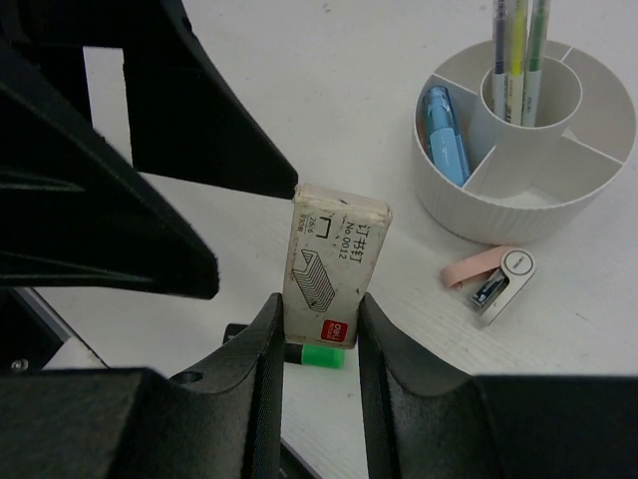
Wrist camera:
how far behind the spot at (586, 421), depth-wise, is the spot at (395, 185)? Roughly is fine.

14 in

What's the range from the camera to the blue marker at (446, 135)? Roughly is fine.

11 in

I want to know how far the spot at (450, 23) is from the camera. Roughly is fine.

17 in

